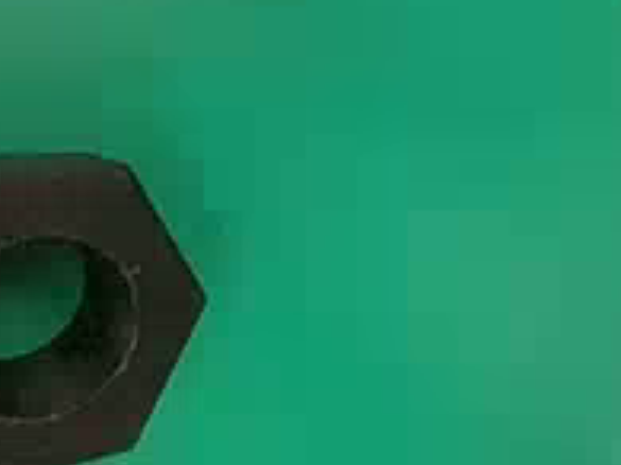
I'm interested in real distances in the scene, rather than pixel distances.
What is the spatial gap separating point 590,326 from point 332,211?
0.21 metres

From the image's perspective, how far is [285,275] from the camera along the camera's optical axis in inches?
11.48

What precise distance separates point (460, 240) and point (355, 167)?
79mm

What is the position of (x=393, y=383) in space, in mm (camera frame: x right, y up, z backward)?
(40, -73, -338)

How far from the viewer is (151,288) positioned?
0.20m

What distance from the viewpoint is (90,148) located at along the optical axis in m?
0.24

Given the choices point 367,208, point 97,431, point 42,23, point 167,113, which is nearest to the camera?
point 97,431

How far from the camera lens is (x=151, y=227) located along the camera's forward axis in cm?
19.7

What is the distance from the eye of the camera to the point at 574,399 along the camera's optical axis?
0.43m

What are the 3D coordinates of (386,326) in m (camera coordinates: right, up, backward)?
(0.036, -0.044, -0.329)

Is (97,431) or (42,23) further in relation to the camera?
(42,23)

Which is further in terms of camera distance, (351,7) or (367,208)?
(367,208)

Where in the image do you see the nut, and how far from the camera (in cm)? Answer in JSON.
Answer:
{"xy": [160, 304], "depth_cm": 20.3}

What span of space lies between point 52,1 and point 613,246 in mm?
347

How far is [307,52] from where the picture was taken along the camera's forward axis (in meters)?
0.28

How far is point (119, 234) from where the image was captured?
0.630ft

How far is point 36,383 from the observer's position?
0.687ft

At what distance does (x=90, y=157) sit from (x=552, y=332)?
0.30 m
